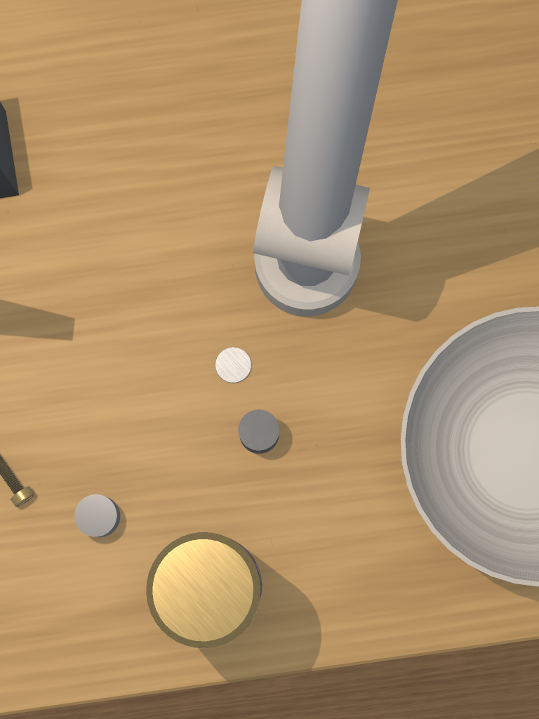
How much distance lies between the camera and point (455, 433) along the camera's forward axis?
0.931 metres

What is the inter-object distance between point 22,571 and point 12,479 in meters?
0.061

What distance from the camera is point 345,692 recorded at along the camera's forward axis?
67.36 inches

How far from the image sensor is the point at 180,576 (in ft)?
2.638

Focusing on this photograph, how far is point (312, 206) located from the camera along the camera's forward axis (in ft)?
2.484

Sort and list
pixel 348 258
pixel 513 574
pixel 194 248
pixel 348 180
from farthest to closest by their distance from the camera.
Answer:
pixel 194 248
pixel 513 574
pixel 348 258
pixel 348 180

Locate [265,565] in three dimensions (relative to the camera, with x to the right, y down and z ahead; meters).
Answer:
(-0.003, 0.136, 0.926)

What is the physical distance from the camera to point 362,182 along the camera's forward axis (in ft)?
3.157

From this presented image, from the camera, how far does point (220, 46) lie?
976 mm

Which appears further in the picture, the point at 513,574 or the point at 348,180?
the point at 513,574

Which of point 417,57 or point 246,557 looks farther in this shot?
point 417,57

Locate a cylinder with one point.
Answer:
(259, 431)

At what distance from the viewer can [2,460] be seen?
0.927 meters

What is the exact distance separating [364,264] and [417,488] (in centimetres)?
16.3

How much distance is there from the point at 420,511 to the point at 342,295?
15.1cm

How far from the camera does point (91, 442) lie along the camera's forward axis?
0.937 meters

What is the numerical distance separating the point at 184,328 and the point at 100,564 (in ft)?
0.548

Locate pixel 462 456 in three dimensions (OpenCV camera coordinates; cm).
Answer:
(12.8, 6.5, 93.0)
